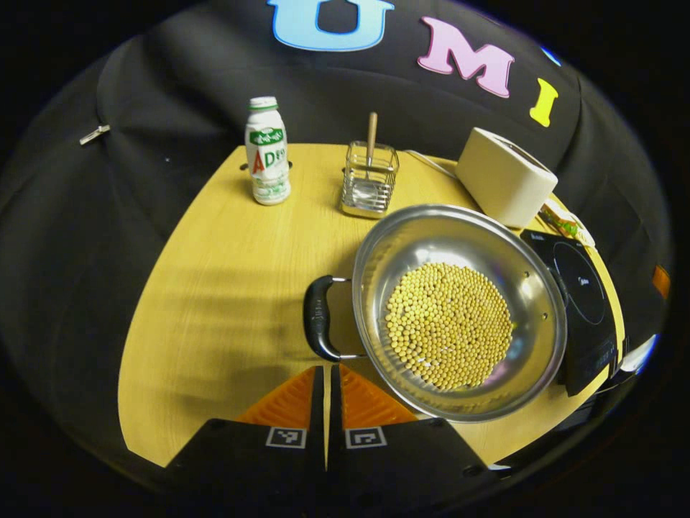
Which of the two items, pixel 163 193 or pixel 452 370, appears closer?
pixel 452 370

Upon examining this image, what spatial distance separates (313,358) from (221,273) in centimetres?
16.4

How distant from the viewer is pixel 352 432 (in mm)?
63

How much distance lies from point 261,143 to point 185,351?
306 millimetres

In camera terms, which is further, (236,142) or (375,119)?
(236,142)

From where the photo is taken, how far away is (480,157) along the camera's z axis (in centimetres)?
40.6

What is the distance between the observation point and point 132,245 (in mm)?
493

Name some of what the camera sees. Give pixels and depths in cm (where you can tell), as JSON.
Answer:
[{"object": "induction cooktop", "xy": [576, 288]}, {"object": "black pot handle", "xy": [317, 327]}, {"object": "wooden table", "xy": [212, 288], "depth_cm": 24.7}]

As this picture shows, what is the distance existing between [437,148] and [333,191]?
0.52m

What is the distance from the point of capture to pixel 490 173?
38.2cm

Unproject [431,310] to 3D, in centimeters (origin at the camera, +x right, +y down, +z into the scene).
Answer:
(10.3, 6.8, 25.6)

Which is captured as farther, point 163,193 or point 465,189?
point 163,193

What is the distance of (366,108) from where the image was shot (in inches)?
21.28

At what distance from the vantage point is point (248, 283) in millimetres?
261

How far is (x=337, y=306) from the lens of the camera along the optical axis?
259mm

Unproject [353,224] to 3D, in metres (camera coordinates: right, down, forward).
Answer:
(0.014, -0.059, 0.354)

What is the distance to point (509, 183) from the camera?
33.4 cm

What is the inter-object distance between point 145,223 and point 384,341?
0.81 meters
